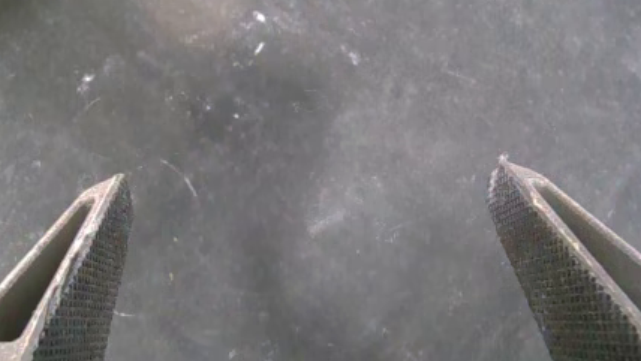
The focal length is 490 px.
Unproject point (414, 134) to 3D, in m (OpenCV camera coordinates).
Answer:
(0.046, -0.023, 0.249)

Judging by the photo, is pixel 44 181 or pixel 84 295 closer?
pixel 84 295

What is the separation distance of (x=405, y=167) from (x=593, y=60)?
0.13 metres

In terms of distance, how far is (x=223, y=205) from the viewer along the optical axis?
0.22 metres

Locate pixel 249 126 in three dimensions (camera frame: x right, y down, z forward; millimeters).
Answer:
(-34, -25, 228)

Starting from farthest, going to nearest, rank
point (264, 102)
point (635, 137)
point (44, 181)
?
1. point (635, 137)
2. point (264, 102)
3. point (44, 181)

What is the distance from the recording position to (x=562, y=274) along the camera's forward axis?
0.324 ft

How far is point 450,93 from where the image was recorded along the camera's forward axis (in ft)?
0.84

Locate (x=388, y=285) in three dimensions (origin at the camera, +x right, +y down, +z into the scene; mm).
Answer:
(32, 50, 233)

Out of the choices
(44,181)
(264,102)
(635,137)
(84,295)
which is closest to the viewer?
(84,295)

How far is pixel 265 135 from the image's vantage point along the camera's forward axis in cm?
22.9

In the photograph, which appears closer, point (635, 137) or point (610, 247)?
point (610, 247)

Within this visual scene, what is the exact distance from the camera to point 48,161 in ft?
0.67

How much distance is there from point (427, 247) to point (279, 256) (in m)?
0.07

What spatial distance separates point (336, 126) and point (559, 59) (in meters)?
0.13

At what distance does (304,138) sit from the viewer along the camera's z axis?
23.4 centimetres

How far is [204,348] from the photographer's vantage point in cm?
20.7

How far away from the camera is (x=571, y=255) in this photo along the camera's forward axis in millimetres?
96

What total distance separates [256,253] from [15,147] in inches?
4.60

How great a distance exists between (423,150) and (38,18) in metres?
0.19

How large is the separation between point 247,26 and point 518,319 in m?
0.20

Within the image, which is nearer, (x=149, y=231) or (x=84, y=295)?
(x=84, y=295)

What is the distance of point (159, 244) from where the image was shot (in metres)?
0.21
